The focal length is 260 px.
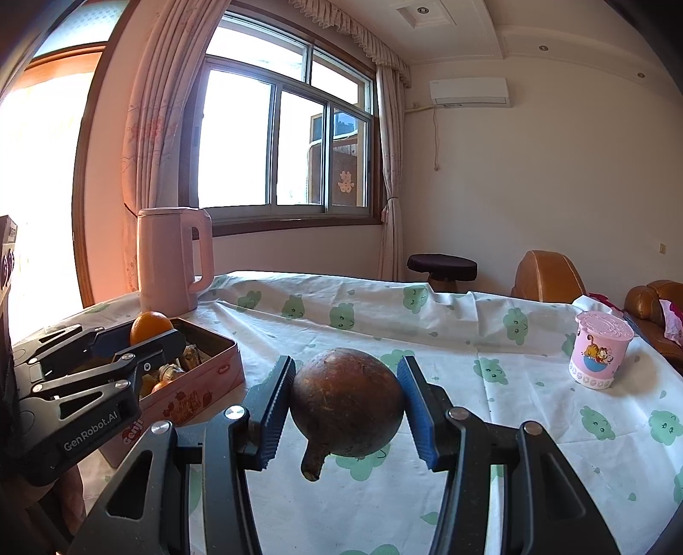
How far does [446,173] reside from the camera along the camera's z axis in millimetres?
2185

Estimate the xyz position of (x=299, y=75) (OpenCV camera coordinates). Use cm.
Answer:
(-32.7, -160.3, 140.8)

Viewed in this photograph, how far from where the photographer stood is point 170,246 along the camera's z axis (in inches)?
16.31

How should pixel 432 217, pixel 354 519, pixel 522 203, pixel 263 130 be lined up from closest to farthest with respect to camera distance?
pixel 354 519 → pixel 263 130 → pixel 522 203 → pixel 432 217

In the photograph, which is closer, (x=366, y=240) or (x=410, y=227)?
(x=366, y=240)

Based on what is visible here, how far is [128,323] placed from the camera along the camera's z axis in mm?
138

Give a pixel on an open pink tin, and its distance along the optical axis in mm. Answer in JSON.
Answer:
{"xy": [201, 384], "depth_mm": 220}

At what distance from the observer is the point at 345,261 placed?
6.793 feet

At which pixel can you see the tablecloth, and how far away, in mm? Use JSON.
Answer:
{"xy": [469, 341], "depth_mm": 355}

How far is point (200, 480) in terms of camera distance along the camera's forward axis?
0.14m

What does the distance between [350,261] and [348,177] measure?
2.484 ft

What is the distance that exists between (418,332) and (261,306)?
0.28m

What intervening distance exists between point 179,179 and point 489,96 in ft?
8.25

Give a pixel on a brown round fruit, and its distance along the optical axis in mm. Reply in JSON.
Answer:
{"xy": [346, 401], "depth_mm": 88}

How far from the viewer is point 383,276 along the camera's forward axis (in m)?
2.44

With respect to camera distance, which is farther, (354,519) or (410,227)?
(410,227)

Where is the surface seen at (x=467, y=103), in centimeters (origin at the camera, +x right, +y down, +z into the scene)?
(118.3, -183.3, 181.1)

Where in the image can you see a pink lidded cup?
[599,349]

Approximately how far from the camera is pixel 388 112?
76.22 inches

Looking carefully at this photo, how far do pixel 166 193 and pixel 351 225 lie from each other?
144.4 cm

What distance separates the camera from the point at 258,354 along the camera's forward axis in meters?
0.33
